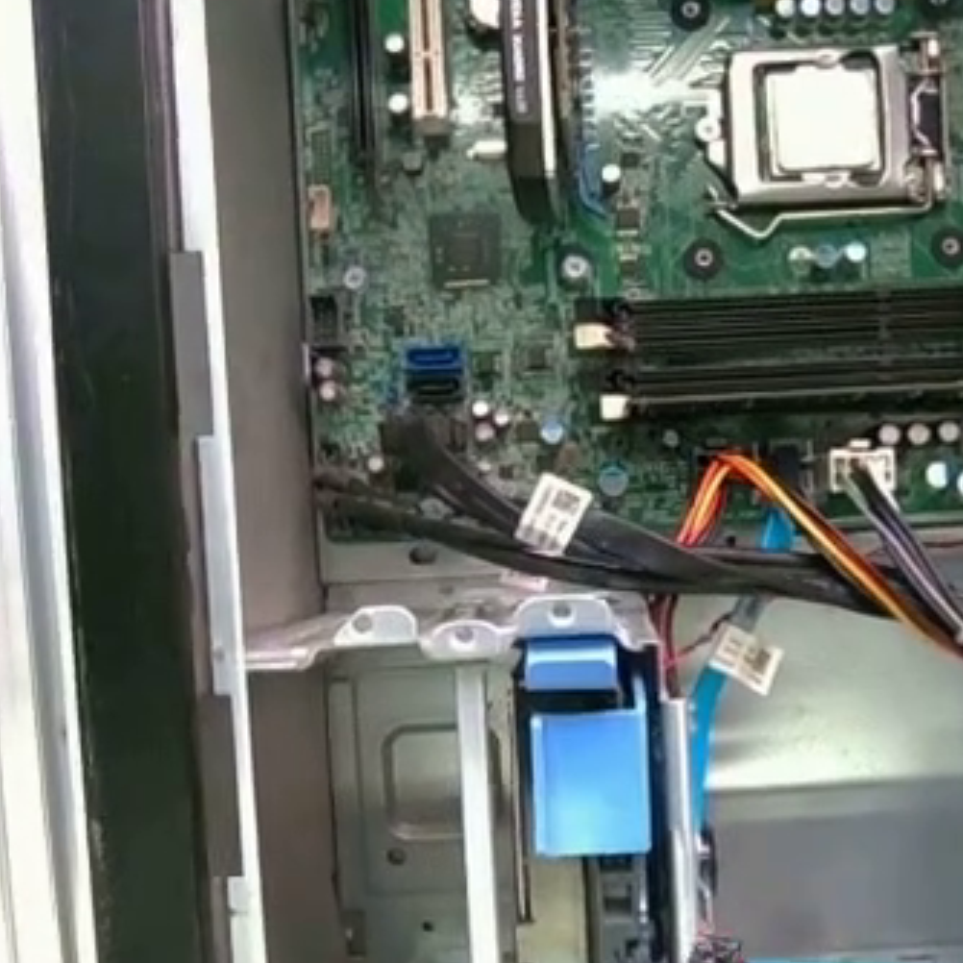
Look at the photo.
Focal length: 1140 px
**Question:** I want a half-size crop that includes the part of the motherboard at x=699, y=162. Which half do I discard, left or right?
**Answer:** left

**Question:** After a left-right mirror of this image, would the part of the motherboard at x=699, y=162 sit in the right or left half?
**Answer:** left

